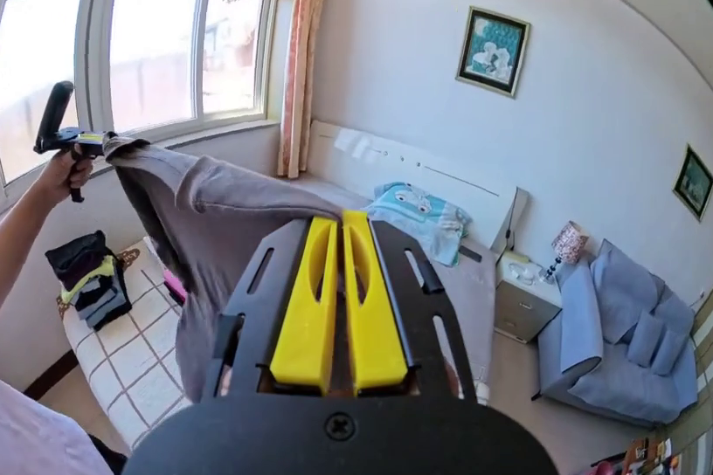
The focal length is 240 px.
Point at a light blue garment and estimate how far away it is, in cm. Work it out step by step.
Pixel: (438, 225)
Opposite edges: (375, 197), (461, 240)
Span in pixels = √((461 − 375)² + (240 − 197)²) = 96 px
Real span ≈ 80.3 cm
Depth = focal length × real span / span in pixels = 240 × 80.3 / 96 = 200.8 cm
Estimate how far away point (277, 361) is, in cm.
6.1
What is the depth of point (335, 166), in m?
2.448
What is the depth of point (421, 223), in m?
1.832
